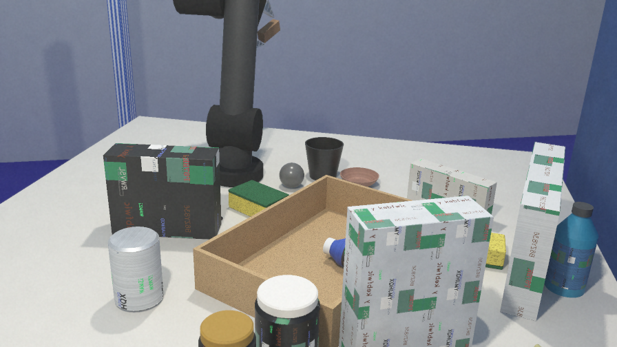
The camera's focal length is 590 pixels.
Input: Depth to point column 256, row 289, please.
Output: 86.0 cm
Input: what depth is the box at pixel column 164, row 189 at
Output: 106.1 cm
Input: how far away is the cup at pixel column 323, row 158 from the camera in this shot
Output: 132.9 cm
Input: how much further is the bowl at pixel column 359, row 175 than the sponge at pixel column 253, row 197 from the cam
Output: 20.3 cm
Input: Find the depth of point column 118, row 214.
Output: 108.5 cm
